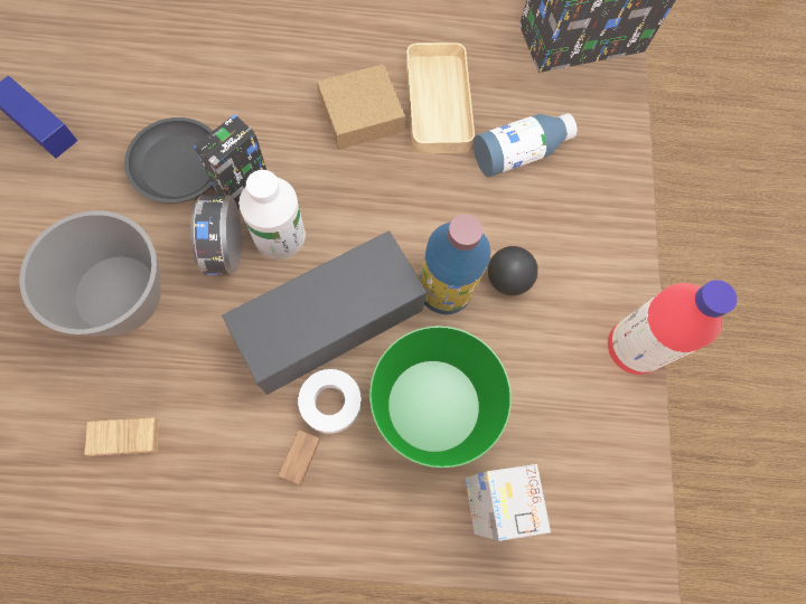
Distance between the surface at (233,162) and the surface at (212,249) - 4 inches
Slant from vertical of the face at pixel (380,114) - 90 degrees
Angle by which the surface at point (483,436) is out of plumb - 16 degrees
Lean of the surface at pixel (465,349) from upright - 15 degrees
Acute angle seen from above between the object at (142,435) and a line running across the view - 4 degrees
